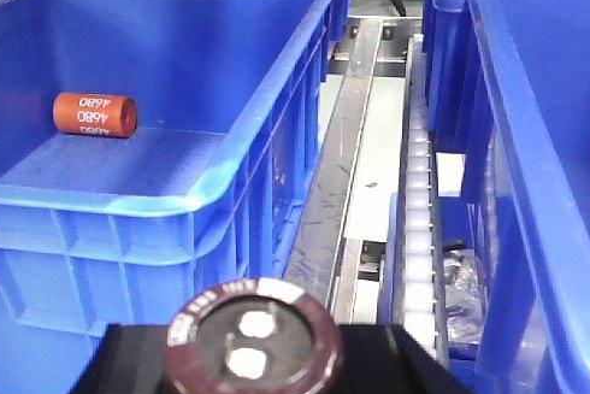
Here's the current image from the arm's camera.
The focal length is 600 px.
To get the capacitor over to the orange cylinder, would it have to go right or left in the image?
left
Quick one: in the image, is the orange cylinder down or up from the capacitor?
up
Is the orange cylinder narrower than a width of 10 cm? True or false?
true
